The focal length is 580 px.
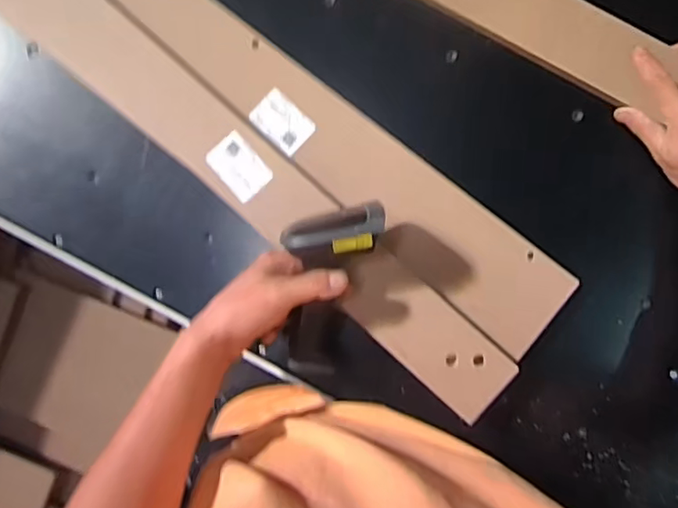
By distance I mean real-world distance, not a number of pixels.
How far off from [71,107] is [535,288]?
51.7 centimetres

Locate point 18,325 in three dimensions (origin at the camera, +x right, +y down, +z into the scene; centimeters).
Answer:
(-74.4, 16.5, 135.3)

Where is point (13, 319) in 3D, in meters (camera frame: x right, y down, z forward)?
(-0.749, 0.149, 1.342)

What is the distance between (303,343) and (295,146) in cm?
19.8

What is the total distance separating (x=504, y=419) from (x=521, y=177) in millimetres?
245

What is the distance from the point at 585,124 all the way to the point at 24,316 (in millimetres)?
1271

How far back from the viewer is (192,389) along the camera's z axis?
0.497 m

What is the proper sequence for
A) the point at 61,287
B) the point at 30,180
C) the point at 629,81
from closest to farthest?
1. the point at 629,81
2. the point at 30,180
3. the point at 61,287

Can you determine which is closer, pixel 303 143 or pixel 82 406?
pixel 303 143

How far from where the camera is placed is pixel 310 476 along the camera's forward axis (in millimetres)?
468

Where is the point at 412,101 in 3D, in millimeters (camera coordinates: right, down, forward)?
(77, -160, 601)

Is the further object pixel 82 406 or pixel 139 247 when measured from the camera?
pixel 82 406

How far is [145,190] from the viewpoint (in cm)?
61.9

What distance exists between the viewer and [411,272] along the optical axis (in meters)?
0.566

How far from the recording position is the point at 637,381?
1.912 feet

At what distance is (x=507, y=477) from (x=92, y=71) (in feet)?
1.836

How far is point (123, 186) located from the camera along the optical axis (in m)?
0.621

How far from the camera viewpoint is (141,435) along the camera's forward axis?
0.483 m

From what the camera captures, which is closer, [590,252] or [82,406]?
[590,252]

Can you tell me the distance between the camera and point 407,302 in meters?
0.561

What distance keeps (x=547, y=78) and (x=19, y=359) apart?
51.83 inches

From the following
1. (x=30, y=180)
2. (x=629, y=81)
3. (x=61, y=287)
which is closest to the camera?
(x=629, y=81)

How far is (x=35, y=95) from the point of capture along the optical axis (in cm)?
62.0
